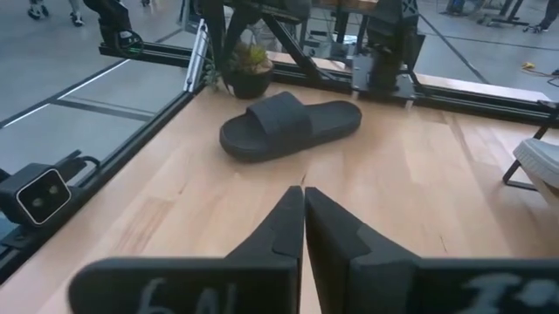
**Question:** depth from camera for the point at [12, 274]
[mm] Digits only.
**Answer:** 247

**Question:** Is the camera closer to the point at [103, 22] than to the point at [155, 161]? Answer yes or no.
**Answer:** No

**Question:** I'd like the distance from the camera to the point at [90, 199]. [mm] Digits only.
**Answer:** 322

